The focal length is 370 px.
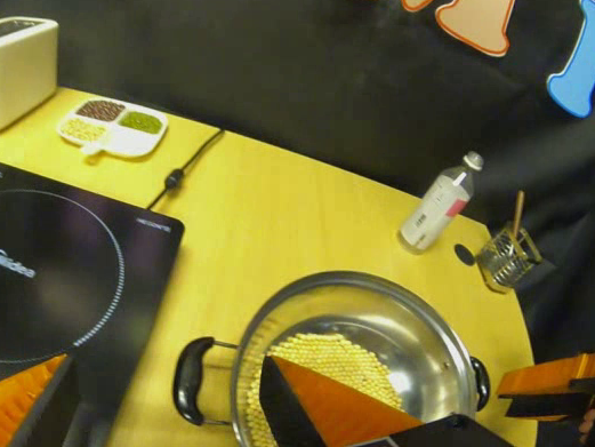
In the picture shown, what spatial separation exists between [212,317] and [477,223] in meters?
0.65

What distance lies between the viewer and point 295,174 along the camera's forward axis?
59.7 cm

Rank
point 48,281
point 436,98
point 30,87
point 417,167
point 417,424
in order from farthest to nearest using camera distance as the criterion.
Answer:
1. point 417,167
2. point 436,98
3. point 30,87
4. point 48,281
5. point 417,424

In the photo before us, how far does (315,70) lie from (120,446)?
22.89 inches

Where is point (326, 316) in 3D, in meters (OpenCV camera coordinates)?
(0.032, 0.101, 0.351)

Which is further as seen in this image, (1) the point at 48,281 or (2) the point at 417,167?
(2) the point at 417,167

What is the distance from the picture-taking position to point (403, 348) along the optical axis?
0.37 metres

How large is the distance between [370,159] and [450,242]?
0.23 meters

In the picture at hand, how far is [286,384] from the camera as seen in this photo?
131 millimetres

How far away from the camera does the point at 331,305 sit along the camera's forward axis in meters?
0.35

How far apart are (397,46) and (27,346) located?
2.004 feet

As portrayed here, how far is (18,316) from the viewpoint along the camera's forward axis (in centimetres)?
20.5

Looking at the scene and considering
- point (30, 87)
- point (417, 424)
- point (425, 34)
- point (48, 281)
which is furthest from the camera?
point (425, 34)

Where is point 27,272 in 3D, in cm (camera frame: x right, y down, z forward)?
(-21.3, 4.9, 23.3)

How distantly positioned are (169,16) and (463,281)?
659 millimetres

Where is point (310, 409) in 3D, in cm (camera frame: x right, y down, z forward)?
(1.0, 7.1, 11.2)

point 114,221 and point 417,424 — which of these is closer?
point 417,424

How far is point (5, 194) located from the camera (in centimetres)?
27.2

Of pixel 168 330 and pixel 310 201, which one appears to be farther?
pixel 310 201

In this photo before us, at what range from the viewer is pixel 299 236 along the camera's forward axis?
1.605 feet

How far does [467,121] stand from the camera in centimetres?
56.8

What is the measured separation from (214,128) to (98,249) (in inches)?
15.06

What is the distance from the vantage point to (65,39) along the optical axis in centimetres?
45.9
